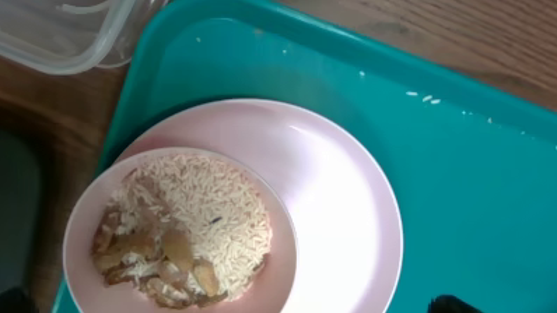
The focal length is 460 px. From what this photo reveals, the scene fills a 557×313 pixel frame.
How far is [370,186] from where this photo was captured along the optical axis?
0.276 metres

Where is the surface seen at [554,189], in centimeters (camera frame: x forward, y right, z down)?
(31.0, 17.7, 2.1)

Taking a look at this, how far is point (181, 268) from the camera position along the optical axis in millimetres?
247

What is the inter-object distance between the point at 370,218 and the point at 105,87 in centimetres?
17.6

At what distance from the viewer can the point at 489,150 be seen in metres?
0.297

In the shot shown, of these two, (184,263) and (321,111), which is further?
(321,111)

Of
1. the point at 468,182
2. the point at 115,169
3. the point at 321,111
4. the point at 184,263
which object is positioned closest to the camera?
the point at 115,169

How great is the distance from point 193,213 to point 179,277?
3.6 cm

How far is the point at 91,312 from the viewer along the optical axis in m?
0.232

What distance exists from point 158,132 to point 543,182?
9.65 inches

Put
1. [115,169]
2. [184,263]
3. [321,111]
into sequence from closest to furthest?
[115,169] < [184,263] < [321,111]

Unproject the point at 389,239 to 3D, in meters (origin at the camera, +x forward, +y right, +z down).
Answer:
(0.282, 0.066, 0.050)

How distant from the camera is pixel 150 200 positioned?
0.249 meters

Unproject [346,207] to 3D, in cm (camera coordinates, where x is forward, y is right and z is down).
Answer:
(28.3, 4.0, 3.1)

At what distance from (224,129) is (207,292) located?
94mm

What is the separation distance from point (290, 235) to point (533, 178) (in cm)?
16.5

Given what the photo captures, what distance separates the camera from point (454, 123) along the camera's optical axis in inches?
11.40

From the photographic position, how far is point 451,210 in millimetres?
302

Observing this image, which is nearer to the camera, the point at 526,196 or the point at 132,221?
the point at 132,221

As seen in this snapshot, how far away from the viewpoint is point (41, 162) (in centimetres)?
25.6

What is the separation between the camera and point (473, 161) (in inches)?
11.70
